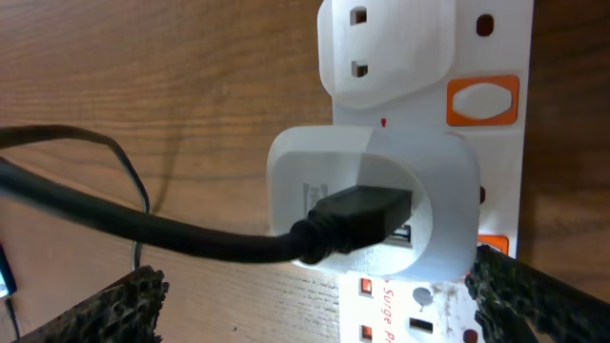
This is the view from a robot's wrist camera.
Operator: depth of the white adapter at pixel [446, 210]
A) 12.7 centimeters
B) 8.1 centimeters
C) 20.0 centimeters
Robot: B
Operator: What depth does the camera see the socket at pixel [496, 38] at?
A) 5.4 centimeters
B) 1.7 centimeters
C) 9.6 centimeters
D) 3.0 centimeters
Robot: C
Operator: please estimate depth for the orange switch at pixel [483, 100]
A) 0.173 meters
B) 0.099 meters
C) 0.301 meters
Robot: B
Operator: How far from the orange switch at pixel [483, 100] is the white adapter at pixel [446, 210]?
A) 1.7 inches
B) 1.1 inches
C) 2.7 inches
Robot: A
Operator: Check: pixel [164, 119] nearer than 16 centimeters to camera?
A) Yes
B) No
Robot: B
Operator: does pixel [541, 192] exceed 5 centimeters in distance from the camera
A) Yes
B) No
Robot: A
